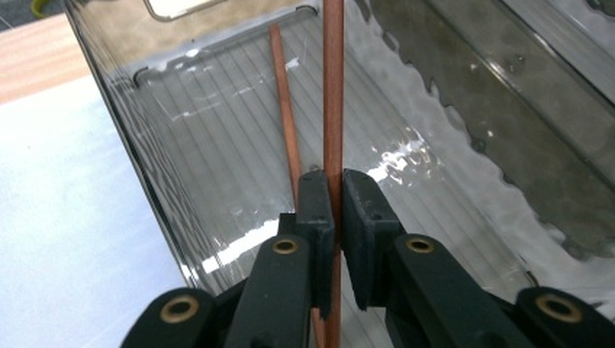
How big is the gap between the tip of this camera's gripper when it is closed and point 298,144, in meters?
0.097

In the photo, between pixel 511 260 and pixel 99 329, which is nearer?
pixel 99 329

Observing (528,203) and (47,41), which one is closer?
(528,203)

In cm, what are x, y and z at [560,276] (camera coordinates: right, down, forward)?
(14.6, 5.9, 18.0)

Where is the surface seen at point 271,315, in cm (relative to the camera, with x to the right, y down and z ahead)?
(-0.6, 2.3, 5.0)

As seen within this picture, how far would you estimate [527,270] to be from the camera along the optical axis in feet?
0.593

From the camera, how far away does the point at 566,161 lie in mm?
130

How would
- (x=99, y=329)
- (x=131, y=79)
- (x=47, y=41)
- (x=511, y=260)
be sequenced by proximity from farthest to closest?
1. (x=47, y=41)
2. (x=131, y=79)
3. (x=511, y=260)
4. (x=99, y=329)

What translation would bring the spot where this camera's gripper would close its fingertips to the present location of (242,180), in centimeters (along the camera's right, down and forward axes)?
(-4.9, -0.4, 8.0)

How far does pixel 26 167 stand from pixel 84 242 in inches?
2.53

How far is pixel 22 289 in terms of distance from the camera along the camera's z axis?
16.4 cm

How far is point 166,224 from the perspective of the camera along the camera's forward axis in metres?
0.110

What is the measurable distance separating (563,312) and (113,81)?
0.181 metres

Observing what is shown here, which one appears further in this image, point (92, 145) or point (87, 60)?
point (92, 145)

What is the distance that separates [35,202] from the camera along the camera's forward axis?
0.182 metres

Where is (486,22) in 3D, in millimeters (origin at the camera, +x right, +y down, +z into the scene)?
(96, -82, 167)

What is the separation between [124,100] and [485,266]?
0.212m

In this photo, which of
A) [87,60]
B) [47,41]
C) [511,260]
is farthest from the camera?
[47,41]

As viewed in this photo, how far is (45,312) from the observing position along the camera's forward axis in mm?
160

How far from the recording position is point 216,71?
22.4 cm

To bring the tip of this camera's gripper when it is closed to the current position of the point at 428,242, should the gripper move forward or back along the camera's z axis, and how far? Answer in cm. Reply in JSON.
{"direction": "back", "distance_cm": 4.4}

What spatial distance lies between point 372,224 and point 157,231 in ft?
0.488

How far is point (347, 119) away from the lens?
214 mm

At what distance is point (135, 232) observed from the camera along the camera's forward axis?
0.179 m

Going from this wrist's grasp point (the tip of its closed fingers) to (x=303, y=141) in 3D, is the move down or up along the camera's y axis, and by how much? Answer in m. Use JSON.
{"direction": "up", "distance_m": 0.029}

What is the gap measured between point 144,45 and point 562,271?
293 millimetres

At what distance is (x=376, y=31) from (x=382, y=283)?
0.565ft
